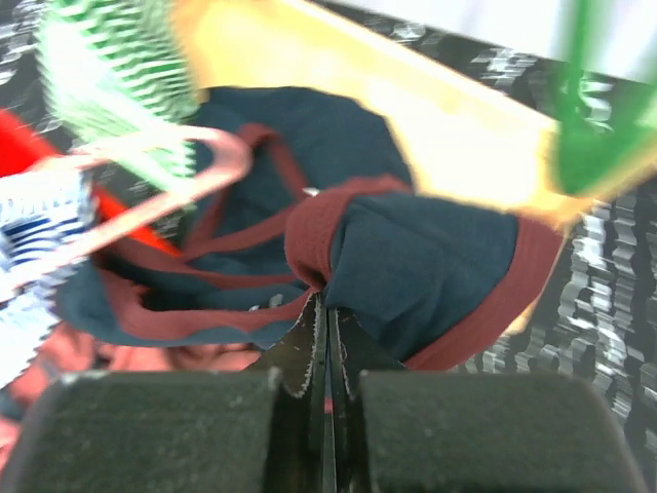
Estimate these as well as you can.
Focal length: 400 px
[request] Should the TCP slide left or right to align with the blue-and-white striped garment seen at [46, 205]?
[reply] Relative to the gripper, the blue-and-white striped garment is on the left.
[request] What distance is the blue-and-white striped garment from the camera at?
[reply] Looking through the camera, the blue-and-white striped garment is about 337 mm away.
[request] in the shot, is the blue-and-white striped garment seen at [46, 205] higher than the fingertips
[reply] Yes.
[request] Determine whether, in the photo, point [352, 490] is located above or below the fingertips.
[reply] In the photo, point [352, 490] is below the fingertips.
